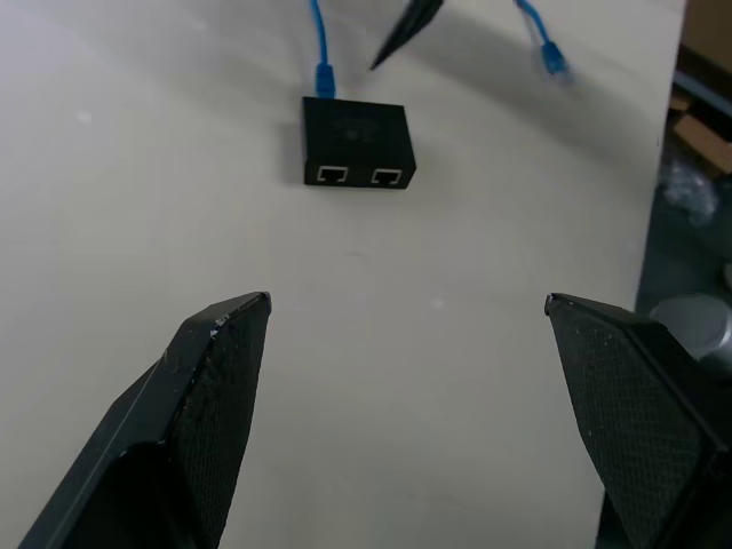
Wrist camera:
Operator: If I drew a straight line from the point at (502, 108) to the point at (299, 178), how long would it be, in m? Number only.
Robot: 0.13
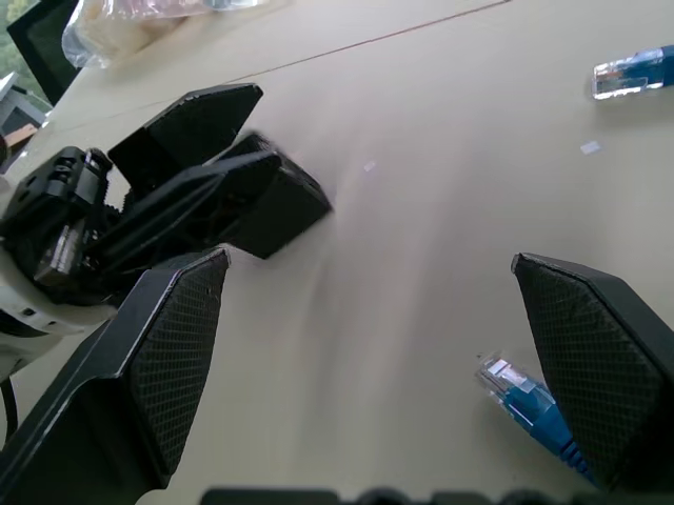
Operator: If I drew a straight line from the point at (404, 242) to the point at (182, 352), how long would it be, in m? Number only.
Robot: 0.13
